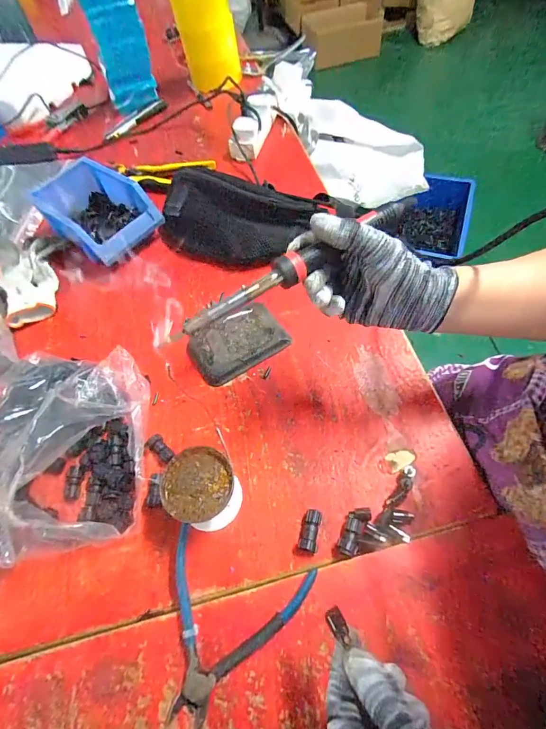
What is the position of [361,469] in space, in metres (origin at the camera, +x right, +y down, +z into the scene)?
(0.095, 0.112, 0.401)

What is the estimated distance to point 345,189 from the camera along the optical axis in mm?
1186

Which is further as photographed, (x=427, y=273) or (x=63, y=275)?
(x=63, y=275)

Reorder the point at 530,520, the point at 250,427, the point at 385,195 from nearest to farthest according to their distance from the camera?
the point at 530,520 < the point at 250,427 < the point at 385,195

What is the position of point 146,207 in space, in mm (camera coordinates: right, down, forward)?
(-195, -242, 576)

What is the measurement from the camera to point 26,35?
0.983 m

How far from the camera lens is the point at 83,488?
1.366ft

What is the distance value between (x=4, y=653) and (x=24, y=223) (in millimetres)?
626

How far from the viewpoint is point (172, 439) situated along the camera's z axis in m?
0.435

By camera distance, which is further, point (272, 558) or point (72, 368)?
point (72, 368)

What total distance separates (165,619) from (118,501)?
0.402 ft

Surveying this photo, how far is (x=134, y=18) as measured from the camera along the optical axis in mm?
705

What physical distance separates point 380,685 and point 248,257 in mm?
495

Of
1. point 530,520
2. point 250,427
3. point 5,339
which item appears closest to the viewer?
point 530,520

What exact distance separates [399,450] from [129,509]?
0.973 feet

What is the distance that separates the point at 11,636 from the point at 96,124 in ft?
3.130

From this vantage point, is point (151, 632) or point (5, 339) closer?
point (151, 632)

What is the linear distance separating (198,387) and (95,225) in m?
0.340

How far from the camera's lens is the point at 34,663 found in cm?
33.2

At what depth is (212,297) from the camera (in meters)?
0.544

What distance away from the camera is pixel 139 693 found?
0.313m

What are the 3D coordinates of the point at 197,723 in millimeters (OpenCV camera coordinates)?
(-61, 287, 299)

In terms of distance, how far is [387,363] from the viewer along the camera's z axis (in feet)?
1.517
